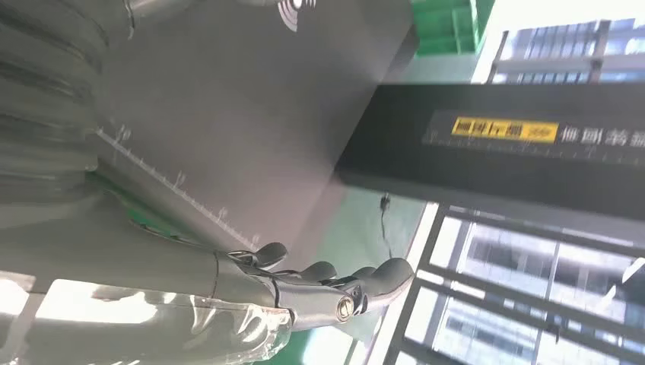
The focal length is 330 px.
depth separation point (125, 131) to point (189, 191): 39 mm
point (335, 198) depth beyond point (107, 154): 190 mm
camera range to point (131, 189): 202 mm
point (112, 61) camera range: 184 mm
